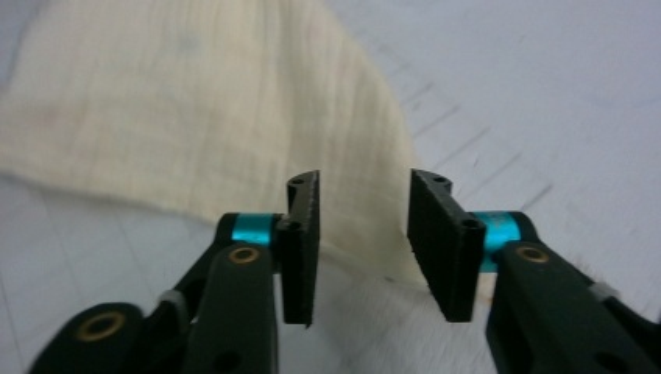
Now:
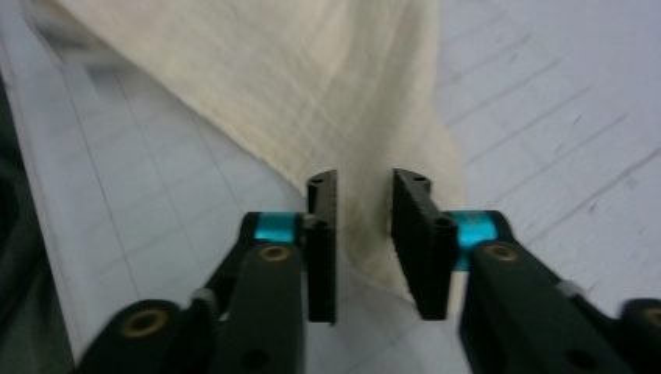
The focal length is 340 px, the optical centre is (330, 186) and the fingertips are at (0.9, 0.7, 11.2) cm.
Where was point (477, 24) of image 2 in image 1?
[384, 74]
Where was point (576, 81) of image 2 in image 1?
[474, 125]
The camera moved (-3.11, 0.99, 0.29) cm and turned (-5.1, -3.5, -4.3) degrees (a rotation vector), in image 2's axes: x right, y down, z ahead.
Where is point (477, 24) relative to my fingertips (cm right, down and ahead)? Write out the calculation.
Match in image 1: (384, 74)
Lens distortion: small
With the camera's turn undone = (384, 74) rotated by (5.1, 3.5, 4.3) degrees = (418, 43)
Disparity in x = 418 - 477 = -59 px
Pixels from centre = 418 - 330 = 88 px
Depth = (focal length · move right - pixels from centre · move ahead) / disparity = (340 · (-3.11) - 88 · 0.29) / (-59) = (-1057.4 - 25.52) / (-59) = -1082.92 / (-59) = 18.4 cm
Right of the camera = (x - centre x) · depth / focal length = (477 - 330) · 18.4 / 340 = 8.0 cm
Down from the camera = (y - centre y) · depth / focal length = (24 - 186) · 18.4 / 340 = -8.8 cm
Offset = (right, down, depth) - fingertips = (8.0, -8.8, 18.4) - (0.9, 0.7, 11.2) = (7.1, -9.5, 7.2) cm
Is that point where the fingertips would close? no
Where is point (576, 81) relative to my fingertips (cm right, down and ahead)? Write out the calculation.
Match in image 1: (474, 125)
Lens distortion: small
With the camera's turn undone = (474, 125) rotated by (5.1, 3.5, 4.3) degrees = (508, 103)
Disparity in x = 508 - 576 = -68 px
Pixels from centre = 508 - 330 = 178 px
Depth = (focal length · move right - pixels from centre · move ahead) / disparity = (340 · (-3.11) - 178 · 0.29) / (-68) = (-1057.4 - 51.62) / (-68) = -1109.02 / (-68) = 16.3 cm
Right of the camera = (x - centre x) · depth / focal length = (576 - 330) · 16.3 / 340 = 11.8 cm
Down from the camera = (y - centre y) · depth / focal length = (81 - 186) · 16.3 / 340 = -5.0 cm
Offset = (right, down, depth) - fingertips = (11.8, -5.0, 16.3) - (0.9, 0.7, 11.2) = (10.9, -5.7, 5.1) cm
Is that point where the fingertips would close? no
